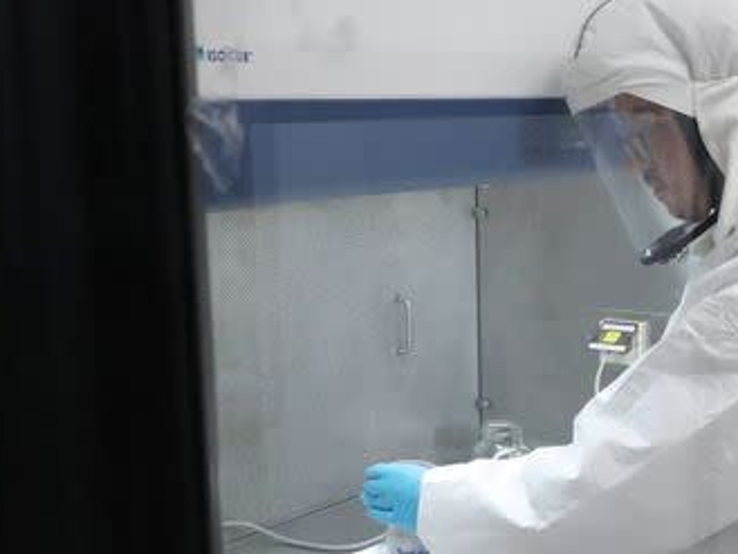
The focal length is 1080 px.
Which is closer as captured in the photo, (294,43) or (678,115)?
(294,43)

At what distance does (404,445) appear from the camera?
6.15ft

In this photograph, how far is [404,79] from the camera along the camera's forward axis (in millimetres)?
1035

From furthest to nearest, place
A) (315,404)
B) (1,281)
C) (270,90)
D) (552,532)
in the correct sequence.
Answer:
(315,404) > (552,532) > (270,90) > (1,281)

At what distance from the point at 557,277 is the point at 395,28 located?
0.86 meters

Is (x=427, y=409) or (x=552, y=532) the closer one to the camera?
(x=552, y=532)

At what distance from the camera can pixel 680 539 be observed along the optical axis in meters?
1.19

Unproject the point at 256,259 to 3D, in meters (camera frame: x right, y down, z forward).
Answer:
(-0.17, -0.03, 1.64)

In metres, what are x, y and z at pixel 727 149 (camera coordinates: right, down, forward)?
(0.38, -0.14, 1.19)

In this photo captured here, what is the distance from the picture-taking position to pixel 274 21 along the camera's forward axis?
91 cm

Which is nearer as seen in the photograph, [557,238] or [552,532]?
[552,532]

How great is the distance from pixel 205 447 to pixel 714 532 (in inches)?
39.1

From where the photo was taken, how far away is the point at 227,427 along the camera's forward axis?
1.67 m

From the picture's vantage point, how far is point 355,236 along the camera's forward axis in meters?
1.76

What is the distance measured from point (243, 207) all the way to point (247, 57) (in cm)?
42

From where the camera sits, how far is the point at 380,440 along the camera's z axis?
1.84 meters

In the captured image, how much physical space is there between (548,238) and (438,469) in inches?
21.6

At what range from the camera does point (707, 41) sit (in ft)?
3.85

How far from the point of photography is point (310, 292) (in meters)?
1.71

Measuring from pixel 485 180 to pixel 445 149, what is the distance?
0.12 metres

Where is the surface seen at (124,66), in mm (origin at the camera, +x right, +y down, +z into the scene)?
(-68, -59, 295)

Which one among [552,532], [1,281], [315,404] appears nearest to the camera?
[1,281]

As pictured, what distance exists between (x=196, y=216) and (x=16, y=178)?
59 millimetres
